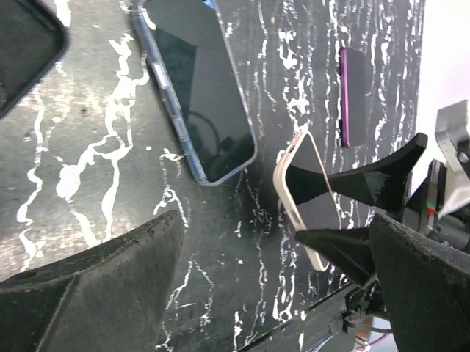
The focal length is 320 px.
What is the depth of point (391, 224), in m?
0.120
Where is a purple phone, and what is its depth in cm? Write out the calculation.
Pixel: (351, 56)
Endpoints: (352, 48), (352, 147)
Span in pixels = 147 - 48 = 99 px
Real span: about 14.9 cm
Distance from the camera = focal length * real span / span in pixels = 320 * 14.9 / 99 = 48.2 cm
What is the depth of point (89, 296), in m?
0.075
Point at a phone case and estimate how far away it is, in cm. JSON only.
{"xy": [142, 21], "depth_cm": 21.4}
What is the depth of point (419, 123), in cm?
79.3
